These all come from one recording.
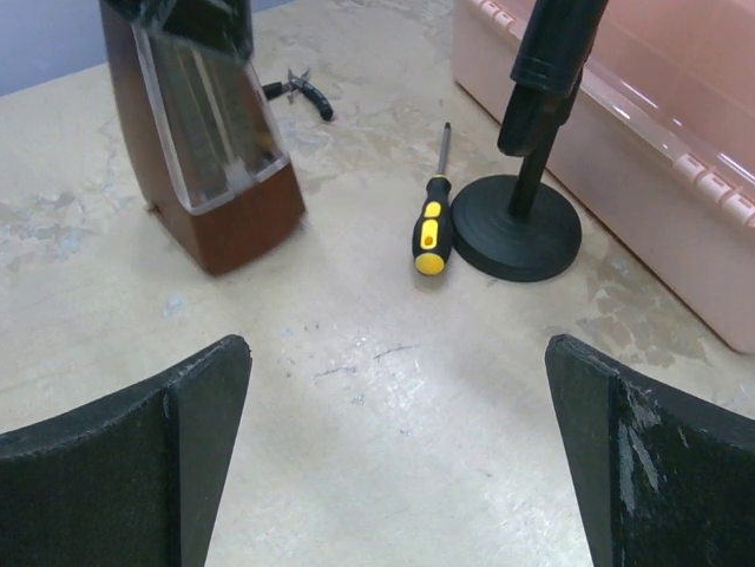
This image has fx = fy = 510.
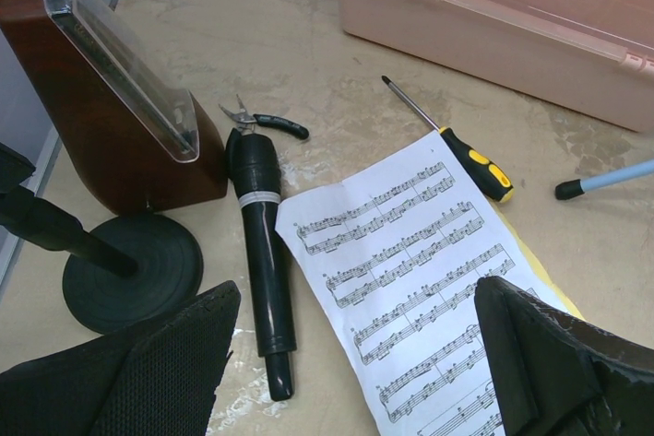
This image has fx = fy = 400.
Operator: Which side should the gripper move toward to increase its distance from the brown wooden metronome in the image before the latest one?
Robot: right
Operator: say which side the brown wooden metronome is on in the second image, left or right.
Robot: left
